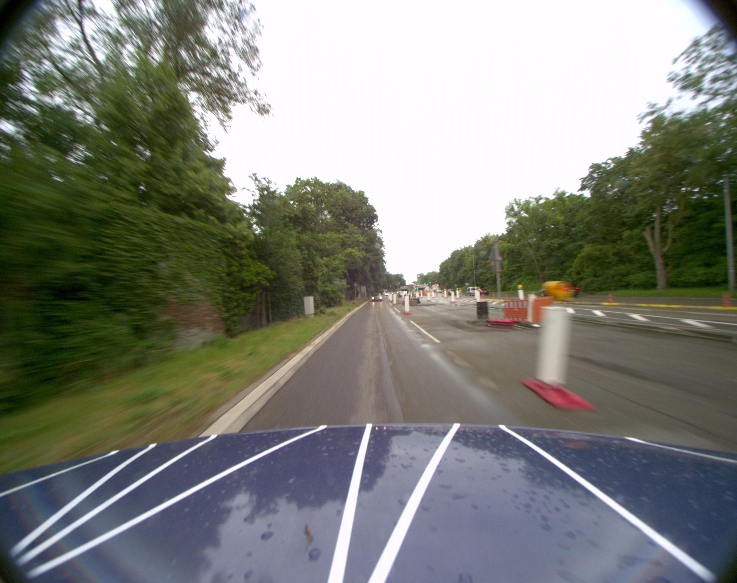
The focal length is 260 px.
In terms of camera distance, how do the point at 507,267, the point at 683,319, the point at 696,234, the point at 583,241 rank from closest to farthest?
the point at 683,319
the point at 696,234
the point at 583,241
the point at 507,267

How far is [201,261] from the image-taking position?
8.47 meters

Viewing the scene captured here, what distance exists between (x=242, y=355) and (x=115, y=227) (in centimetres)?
462

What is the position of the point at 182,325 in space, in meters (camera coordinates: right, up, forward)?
(-5.68, -0.95, 7.84)

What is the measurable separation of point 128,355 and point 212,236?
4.62 m

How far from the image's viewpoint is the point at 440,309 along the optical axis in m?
21.6

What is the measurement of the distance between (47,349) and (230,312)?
493 centimetres

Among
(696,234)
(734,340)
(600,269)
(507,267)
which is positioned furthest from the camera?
(507,267)

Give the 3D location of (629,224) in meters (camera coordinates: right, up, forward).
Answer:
(29.11, 7.84, 29.02)

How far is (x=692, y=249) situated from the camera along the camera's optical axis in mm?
20903

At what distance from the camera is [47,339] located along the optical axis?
520 centimetres

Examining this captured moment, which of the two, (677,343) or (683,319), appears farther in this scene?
(683,319)

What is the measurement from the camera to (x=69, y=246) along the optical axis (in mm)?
4504

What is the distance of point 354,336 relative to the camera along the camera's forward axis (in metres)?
10.1

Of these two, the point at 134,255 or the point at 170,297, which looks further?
the point at 170,297

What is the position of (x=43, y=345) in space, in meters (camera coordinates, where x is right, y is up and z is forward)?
(-6.49, -1.01, 5.15)

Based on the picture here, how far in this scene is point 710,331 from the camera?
8035 millimetres

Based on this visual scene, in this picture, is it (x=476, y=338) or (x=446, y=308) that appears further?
(x=446, y=308)

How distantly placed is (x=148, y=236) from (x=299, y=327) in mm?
6848

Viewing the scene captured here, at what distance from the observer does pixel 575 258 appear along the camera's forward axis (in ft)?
110

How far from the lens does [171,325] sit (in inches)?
299

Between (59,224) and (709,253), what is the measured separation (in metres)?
36.0

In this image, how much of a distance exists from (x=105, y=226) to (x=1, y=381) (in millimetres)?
3984
